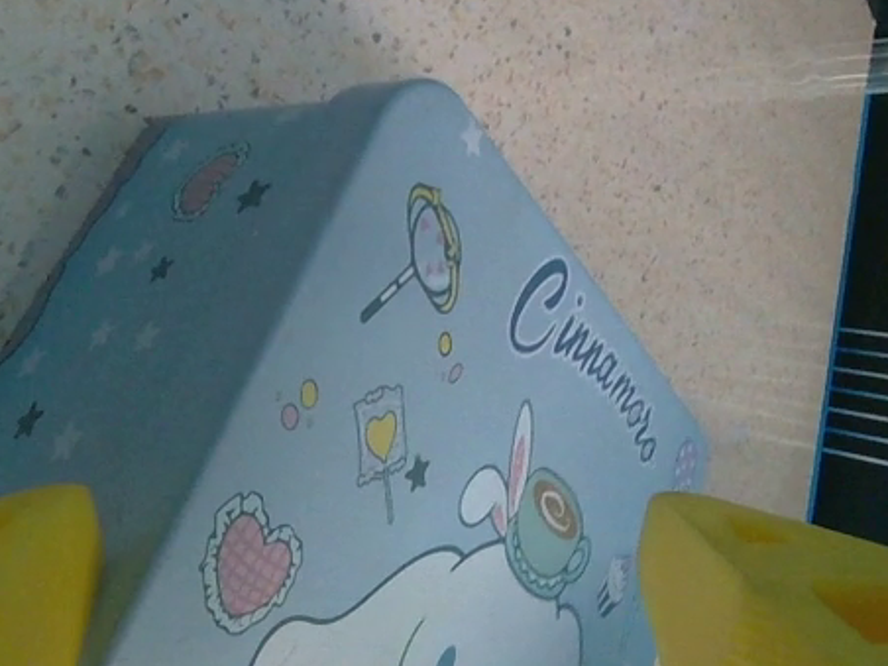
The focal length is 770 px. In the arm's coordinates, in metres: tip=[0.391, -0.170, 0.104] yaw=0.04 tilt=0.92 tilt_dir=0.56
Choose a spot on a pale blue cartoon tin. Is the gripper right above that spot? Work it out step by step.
Pale blue cartoon tin: pixel (378, 427)
Going straight down, the gripper lands at: (281, 496)
Offset right in the image ≈ 0.019 m
Offset up in the image ≈ 0.005 m
Image right, in the arm's axes = (cos(yaw), sin(yaw)) = (cos(0.04), sin(0.04)) = (0.999, 0.040)
Image up, in the arm's axes = (-sin(yaw), cos(yaw)) = (-0.040, 0.999)
Move = offset right × image right + offset up × image up = 0.019 × (0.999, 0.040) + 0.005 × (-0.040, 0.999) = (0.019, 0.006) m
New position = tip + move = (0.391, -0.170) + (0.019, 0.006) = (0.410, -0.164) m
Length of the move = √(0.019² + 0.006²) = 0.01992 m
Lined up (within 0.02 m)? 0.01992 < 0.02, so yes
